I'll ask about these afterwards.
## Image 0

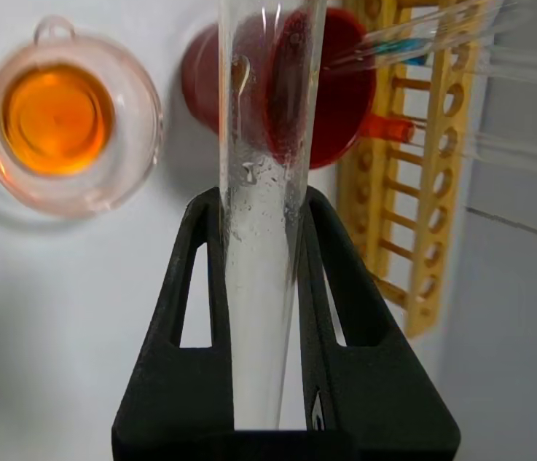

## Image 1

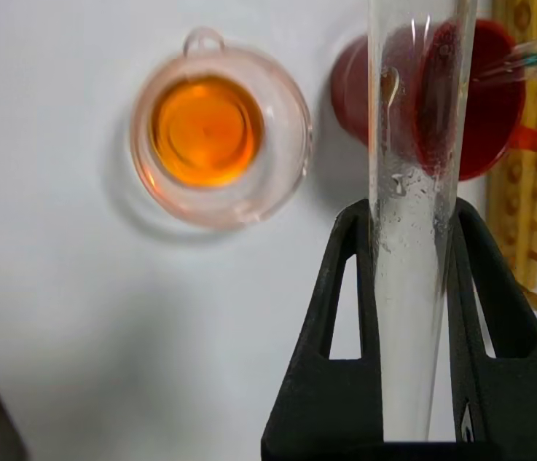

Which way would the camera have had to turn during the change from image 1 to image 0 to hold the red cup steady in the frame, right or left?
left
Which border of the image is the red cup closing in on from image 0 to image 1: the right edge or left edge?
right edge
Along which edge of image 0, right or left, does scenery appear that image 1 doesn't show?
right
